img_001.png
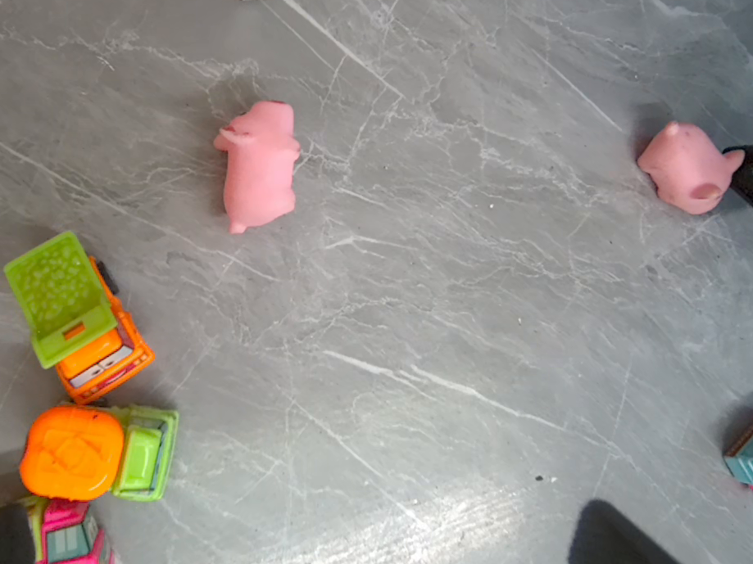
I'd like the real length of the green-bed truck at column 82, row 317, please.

about 5.2cm

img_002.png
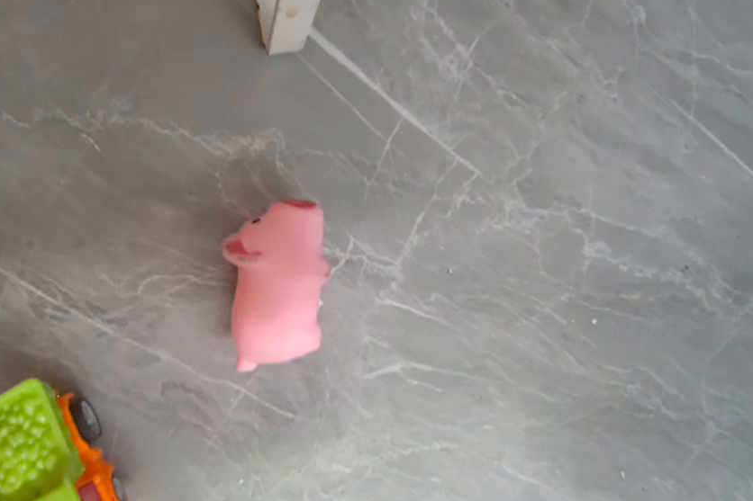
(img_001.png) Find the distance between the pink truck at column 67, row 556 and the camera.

about 17.7cm

